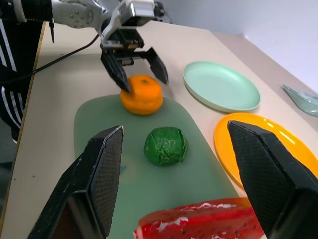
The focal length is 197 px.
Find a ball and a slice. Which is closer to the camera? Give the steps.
Ball: pixel (166, 145), depth ≈ 26.6 cm
Slice: pixel (199, 221), depth ≈ 17.3 cm
Compare the depths: 17.3 < 26.6
Closer to the camera: slice
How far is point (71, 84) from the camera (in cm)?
37.6
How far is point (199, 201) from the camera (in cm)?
26.7
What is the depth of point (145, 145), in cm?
27.6
